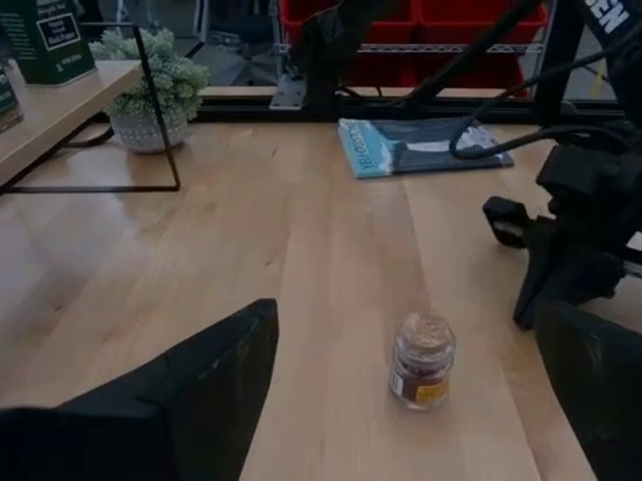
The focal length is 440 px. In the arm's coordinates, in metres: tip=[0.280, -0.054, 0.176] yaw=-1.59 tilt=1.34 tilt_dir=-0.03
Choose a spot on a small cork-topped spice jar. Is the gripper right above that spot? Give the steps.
Small cork-topped spice jar: at (424, 345)
Spot straight below the gripper: below the image
Gap right in the image: about 0.028 m
Gap up in the image: about 0.101 m
Image right, in the arm's axes = (cos(yaw), sin(yaw)) = (cos(-1.59), sin(-1.59)) = (-0.019, -1.000)
Image up, in the arm's axes = (-sin(yaw), cos(yaw)) = (1.000, -0.019)
Move = gap right * image right + gap up * image up = 0.028 * (-0.019, -1.000) + 0.101 * (1.000, -0.019) = (0.100, -0.030) m
Target = tip + move = (0.280, -0.054) + (0.100, -0.030) = (0.380, -0.084) m
Length of the move = sqrt(0.100^2 + (-0.030)^2) = 0.104 m
Lined up (within 0.02 m)? 0.104 >= 0.02, so no
